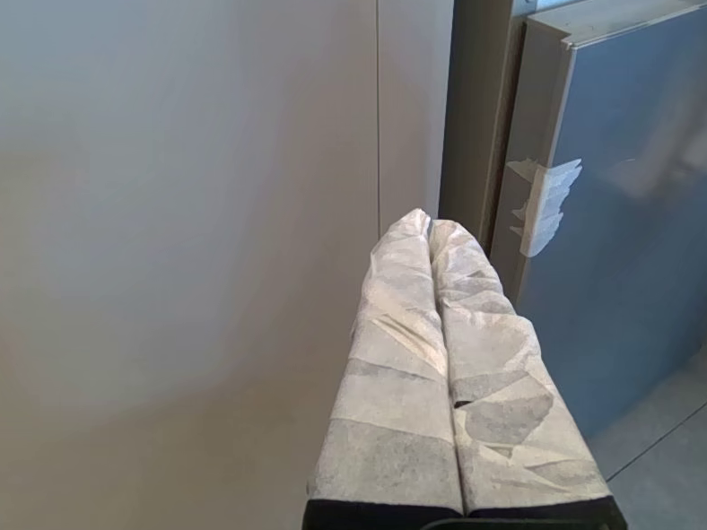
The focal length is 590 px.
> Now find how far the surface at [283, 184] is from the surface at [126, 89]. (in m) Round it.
0.13 meters.
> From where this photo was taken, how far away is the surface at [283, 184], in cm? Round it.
41 centimeters.
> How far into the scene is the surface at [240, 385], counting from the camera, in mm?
518 millimeters.
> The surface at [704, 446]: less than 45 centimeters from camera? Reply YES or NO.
NO.
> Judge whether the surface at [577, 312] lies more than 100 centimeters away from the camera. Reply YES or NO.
NO.
